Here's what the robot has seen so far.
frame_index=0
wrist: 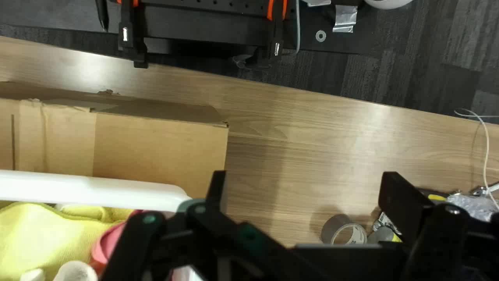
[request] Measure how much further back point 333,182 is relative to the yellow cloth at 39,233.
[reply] 38.0 cm
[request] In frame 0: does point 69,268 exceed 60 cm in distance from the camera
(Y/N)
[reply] N
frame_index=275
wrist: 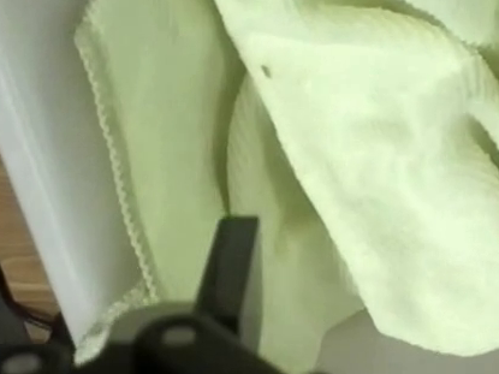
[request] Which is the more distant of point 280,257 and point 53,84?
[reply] point 280,257
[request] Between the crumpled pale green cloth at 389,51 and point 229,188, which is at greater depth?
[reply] point 229,188
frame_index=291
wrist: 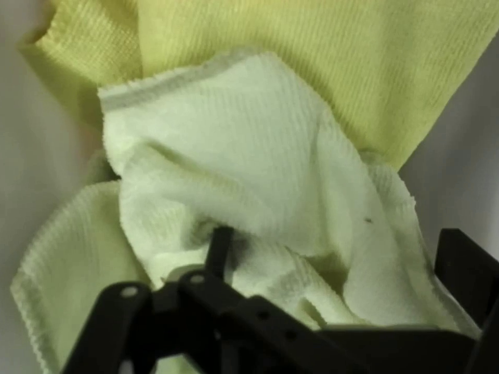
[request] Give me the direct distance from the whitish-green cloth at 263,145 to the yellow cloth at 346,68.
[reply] 4.0 cm
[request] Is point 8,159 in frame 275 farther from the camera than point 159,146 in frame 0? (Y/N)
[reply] N
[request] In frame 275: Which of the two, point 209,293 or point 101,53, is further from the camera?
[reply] point 101,53
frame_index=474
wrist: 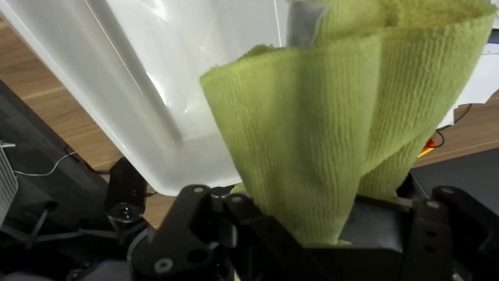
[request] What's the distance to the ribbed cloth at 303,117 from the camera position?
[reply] 10.4 cm
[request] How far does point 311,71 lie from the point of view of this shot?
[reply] 9.8 cm
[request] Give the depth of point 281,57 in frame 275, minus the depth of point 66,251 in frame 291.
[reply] 9.2 cm
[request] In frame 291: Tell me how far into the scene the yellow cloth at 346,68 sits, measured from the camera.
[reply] 12.9 cm
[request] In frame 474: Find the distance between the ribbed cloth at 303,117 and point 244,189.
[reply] 4.6 cm
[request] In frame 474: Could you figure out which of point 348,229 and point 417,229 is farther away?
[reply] point 348,229
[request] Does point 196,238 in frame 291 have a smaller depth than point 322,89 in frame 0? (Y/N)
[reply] Y
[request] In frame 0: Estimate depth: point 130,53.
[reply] 46.1 cm
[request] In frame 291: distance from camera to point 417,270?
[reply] 13.9 cm
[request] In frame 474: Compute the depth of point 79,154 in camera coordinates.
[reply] 84.2 cm
